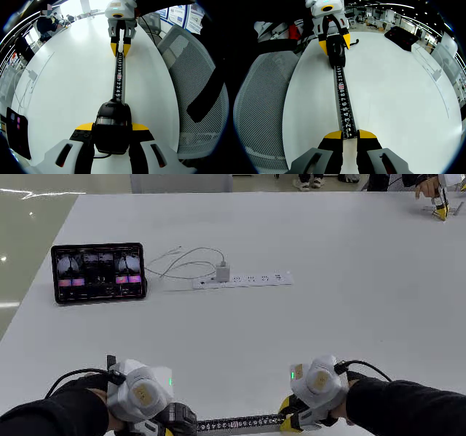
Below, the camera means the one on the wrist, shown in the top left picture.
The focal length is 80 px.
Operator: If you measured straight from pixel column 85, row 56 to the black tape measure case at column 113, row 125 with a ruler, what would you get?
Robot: 279 mm
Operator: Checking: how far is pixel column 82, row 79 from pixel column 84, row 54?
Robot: 130 mm
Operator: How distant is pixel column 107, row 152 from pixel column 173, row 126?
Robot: 174 mm
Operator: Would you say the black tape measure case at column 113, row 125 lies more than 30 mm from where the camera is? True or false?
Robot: True
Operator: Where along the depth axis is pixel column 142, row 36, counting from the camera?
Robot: 334 mm
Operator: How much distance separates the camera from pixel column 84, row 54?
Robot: 277 mm
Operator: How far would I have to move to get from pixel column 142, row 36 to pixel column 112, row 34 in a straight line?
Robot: 242 mm
